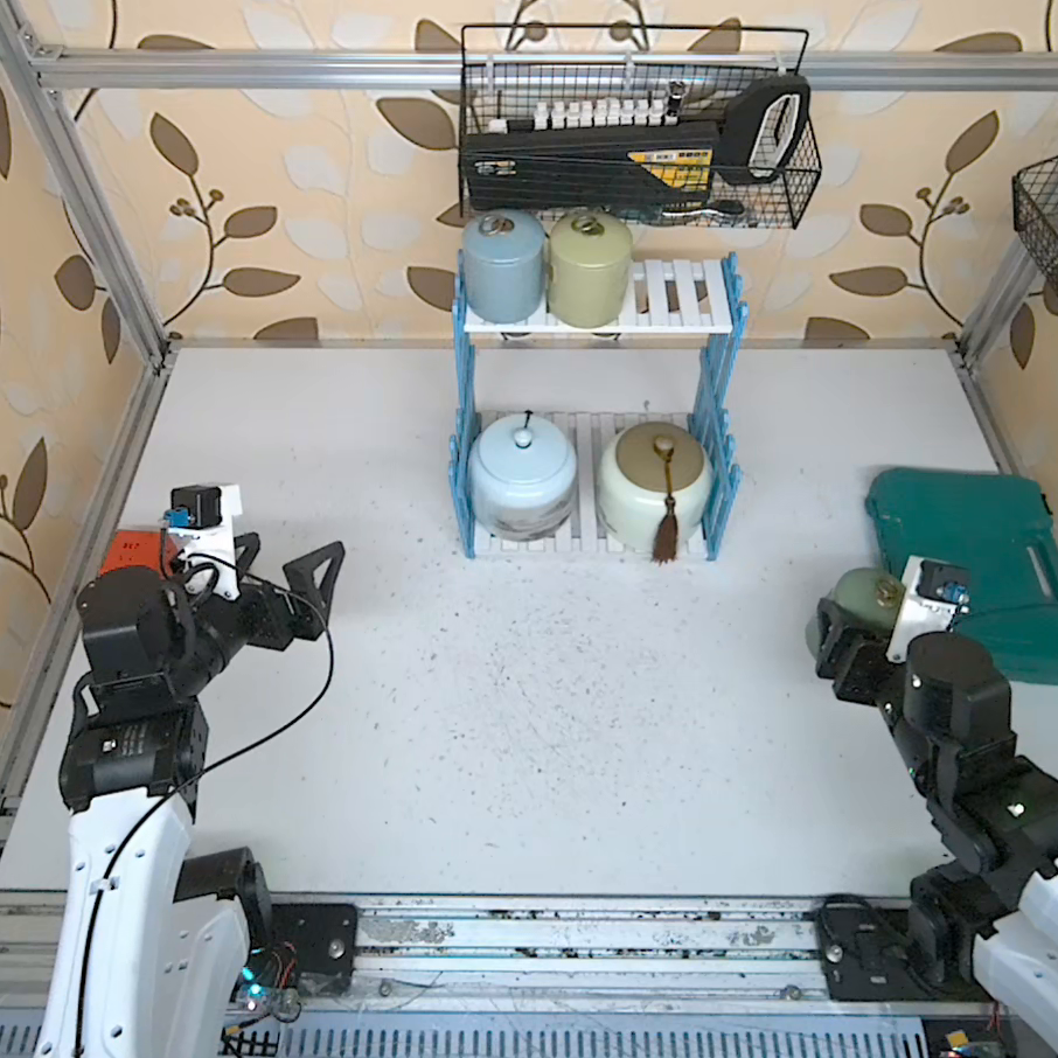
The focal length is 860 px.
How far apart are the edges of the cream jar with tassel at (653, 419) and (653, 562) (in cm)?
16.2
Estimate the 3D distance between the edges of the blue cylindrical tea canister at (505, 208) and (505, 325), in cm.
12.0
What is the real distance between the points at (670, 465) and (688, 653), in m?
0.205
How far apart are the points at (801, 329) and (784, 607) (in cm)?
46.3
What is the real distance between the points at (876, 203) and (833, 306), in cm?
16.3
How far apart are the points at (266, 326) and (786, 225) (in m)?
0.734
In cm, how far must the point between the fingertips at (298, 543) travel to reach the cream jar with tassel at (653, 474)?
38.5
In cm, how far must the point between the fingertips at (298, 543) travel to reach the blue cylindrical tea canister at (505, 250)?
33.3
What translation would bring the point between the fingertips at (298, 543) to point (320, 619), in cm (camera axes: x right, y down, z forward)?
3.7, 5.2, -7.7
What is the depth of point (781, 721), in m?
0.898
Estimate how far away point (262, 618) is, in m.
0.688
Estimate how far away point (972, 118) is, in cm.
99.4
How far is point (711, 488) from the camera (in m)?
0.957
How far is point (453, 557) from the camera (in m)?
1.016
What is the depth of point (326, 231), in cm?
111.9
